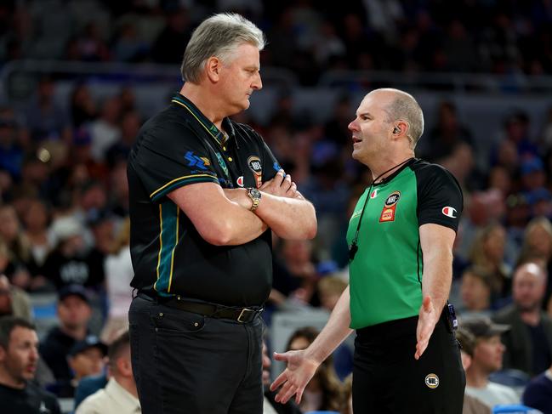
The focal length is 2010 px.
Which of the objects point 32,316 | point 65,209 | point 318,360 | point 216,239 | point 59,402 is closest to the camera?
point 216,239

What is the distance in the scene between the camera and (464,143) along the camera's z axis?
2736cm

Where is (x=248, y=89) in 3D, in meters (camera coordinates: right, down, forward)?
(-0.10, -0.43, 7.43)

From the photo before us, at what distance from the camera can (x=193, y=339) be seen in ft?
22.8

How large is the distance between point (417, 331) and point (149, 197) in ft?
3.54

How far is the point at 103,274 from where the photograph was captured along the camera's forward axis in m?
19.6

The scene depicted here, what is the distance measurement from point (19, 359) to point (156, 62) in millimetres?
16999

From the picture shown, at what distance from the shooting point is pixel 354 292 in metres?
8.14

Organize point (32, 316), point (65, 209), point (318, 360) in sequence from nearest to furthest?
1. point (318, 360)
2. point (32, 316)
3. point (65, 209)

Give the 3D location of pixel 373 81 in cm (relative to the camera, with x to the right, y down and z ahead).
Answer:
(149, -192, 3064)

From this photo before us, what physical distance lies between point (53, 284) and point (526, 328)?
4.77 meters

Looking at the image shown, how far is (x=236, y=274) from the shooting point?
279 inches

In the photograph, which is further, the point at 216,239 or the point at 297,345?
the point at 297,345

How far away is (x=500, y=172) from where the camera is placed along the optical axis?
26.4 metres

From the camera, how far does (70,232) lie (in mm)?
19625

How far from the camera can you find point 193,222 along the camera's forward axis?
6937 millimetres

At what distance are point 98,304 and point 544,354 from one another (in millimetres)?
4037

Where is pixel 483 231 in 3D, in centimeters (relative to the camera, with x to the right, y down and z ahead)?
(218, 26, 2109)

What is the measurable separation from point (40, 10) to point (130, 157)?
2166 cm

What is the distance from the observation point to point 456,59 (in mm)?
32719

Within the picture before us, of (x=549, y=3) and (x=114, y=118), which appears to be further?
(x=549, y=3)

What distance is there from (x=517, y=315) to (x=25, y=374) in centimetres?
605
